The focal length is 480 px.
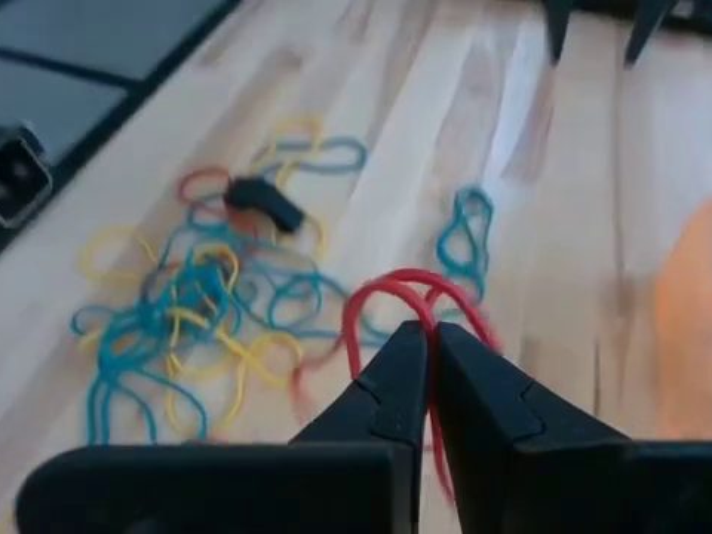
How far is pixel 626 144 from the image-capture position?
381 millimetres

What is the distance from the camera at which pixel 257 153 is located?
36.6 centimetres

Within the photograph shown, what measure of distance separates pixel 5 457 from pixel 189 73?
0.313 m

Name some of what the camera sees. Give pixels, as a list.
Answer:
- red band [417, 303]

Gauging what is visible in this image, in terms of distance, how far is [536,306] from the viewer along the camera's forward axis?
29.3 centimetres

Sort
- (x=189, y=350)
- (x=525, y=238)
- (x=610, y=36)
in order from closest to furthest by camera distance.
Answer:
1. (x=189, y=350)
2. (x=525, y=238)
3. (x=610, y=36)

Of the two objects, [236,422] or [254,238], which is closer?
[236,422]

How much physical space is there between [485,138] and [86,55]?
1900mm

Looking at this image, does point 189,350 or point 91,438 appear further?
point 189,350

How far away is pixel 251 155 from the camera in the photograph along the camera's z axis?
0.365 meters

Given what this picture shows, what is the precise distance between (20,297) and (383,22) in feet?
1.281

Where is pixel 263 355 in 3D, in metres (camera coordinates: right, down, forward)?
(-0.051, 0.049, 0.273)

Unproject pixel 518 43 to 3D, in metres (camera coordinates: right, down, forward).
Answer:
(0.162, -0.222, 0.467)

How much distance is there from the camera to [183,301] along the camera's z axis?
0.277m

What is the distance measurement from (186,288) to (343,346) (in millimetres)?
94

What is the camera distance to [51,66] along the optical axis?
1758mm

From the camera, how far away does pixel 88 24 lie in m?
1.922

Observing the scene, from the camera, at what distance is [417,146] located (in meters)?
0.375
